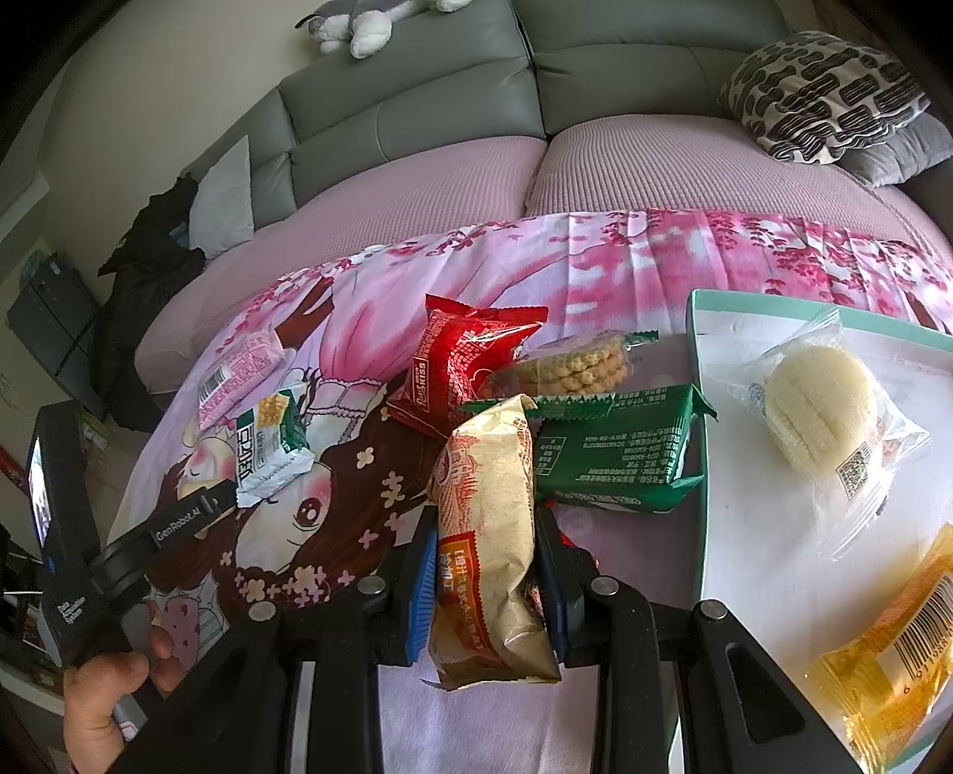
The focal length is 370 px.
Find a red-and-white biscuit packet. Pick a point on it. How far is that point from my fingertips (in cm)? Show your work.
Where the fingertips would meet: at (486, 521), depth ≈ 12.9 cm
Red-and-white biscuit packet: at (464, 345), depth ≈ 15.8 cm
Forward = object depth - fingertip depth = 15.8 - 12.9 = 2.9 cm
Right of the fingertips ≈ -0.9 cm
Down from the fingertips ≈ -6.9 cm
Straight-line distance = √(forward² + right² + down²) = √(2.9² + (-0.9)² + (-6.9)²) = 7.5 cm
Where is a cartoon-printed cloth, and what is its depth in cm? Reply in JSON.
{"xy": [349, 321], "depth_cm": 27.5}
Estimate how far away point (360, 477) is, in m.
0.191
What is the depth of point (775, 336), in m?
0.148
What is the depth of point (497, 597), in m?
0.088
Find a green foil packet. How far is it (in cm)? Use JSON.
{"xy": [620, 458], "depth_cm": 11.5}
